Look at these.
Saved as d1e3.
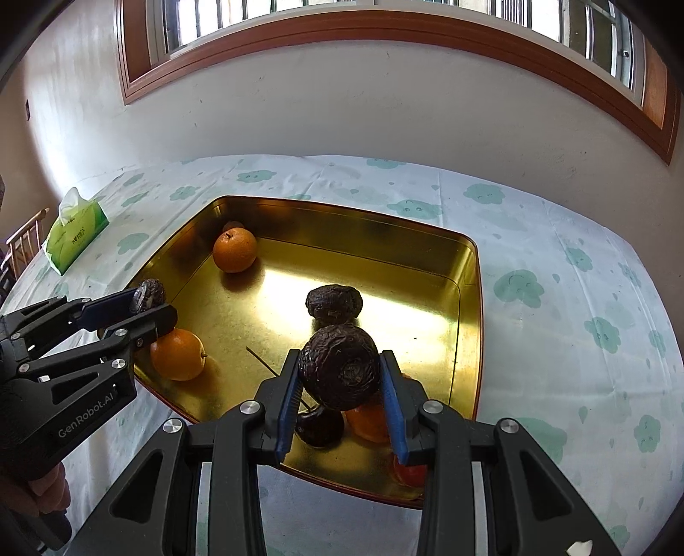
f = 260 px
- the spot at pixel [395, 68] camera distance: 0.344 m
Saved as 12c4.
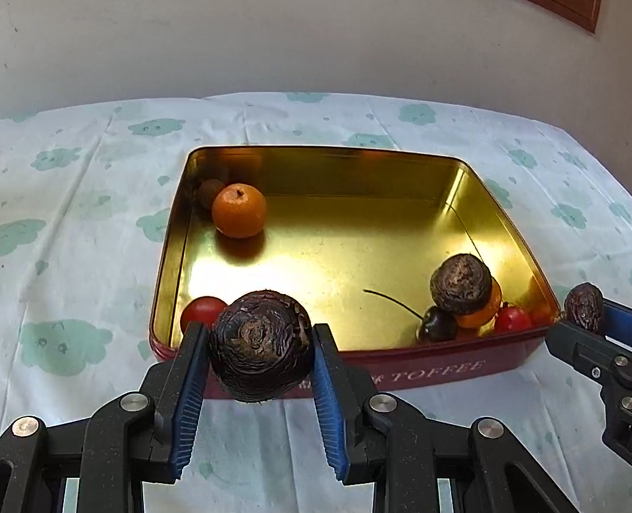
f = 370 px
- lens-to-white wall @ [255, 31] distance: 0.499 m
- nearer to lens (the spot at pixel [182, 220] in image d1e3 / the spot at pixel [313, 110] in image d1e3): The spot at pixel [182, 220] in image d1e3
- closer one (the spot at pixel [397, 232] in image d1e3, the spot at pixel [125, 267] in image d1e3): The spot at pixel [397, 232] in image d1e3
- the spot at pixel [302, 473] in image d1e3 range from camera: 0.085 m
